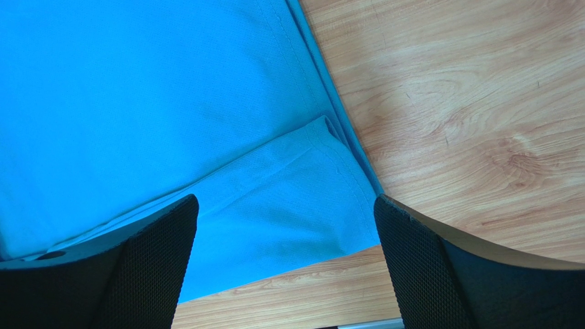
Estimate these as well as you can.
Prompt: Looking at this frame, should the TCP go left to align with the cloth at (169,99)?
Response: Yep

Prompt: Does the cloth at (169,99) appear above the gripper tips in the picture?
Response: Yep

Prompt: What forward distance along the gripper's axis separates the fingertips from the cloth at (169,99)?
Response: 0.096 metres

